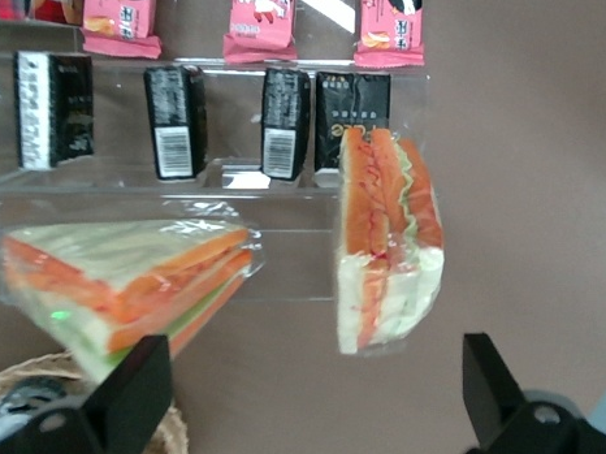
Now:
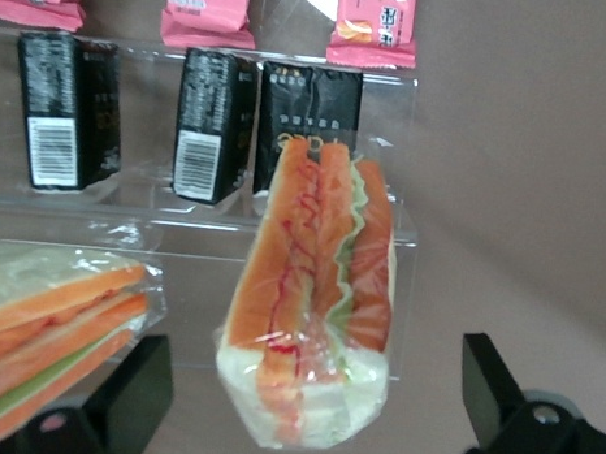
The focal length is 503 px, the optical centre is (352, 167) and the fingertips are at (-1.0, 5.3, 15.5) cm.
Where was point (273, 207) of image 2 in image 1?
[350, 174]
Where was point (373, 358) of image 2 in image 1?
[436, 253]
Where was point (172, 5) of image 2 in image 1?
[233, 32]
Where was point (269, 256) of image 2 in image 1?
[358, 204]
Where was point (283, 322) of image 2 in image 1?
[376, 240]
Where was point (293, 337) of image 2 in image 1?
[383, 248]
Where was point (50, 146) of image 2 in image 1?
[171, 148]
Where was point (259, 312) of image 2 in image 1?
[361, 236]
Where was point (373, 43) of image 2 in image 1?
[391, 48]
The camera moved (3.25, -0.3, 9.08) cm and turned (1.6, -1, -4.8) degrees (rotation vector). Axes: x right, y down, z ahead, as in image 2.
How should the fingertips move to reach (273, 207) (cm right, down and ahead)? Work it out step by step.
Same point in image 1: (350, 174)
Lens distortion: small
Without the rotation = (350, 174) rotated by (-1.6, 1, 4.8) degrees = (358, 188)
Disparity in x = 358 - 273 = 85 px
Pixels from centre = 358 - 352 = 6 px
Depth = (focal length · move right - pixels from centre · move ahead) / disparity = (503 · 3.25 - 6 · 9.08) / 85 = (1634.75 - 54.48) / 85 = 1580.27 / 85 = 18.6 cm
Right of the camera = (x - centre x) · depth / focal length = (273 - 352) · 18.6 / 503 = -2.9 cm
Down from the camera = (y - centre y) · depth / focal length = (207 - 167) · 18.6 / 503 = 1.5 cm
Offset = (right, down, depth) - fingertips = (-2.9, 1.5, 18.6) - (-1.0, 5.3, 15.5) = (-1.9, -3.8, 3.1) cm
Would closing now pinch that exact spot? no
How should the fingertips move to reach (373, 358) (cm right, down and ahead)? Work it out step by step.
Same point in image 1: (436, 253)
Lens distortion: small
Without the rotation = (436, 253) rotated by (-1.6, 1, 4.8) degrees = (437, 275)
Disparity in y = 275 - 358 = -83 px
Pixels from centre = 275 - 167 = 108 px
Depth = (focal length · move down - pixels from centre · move ahead) / disparity = (503 · (-0.3) - 108 · 9.08) / (-83) = (-150.9 - 980.64) / (-83) = -1131.54 / (-83) = 13.6 cm
Right of the camera = (x - centre x) · depth / focal length = (373 - 352) · 13.6 / 503 = 0.6 cm
Down from the camera = (y - centre y) · depth / focal length = (358 - 167) · 13.6 / 503 = 5.2 cm
Offset = (right, down, depth) - fingertips = (0.6, 5.2, 13.6) - (-1.0, 5.3, 15.5) = (1.6, -0.1, -1.9) cm
Would closing now pinch that exact spot? yes
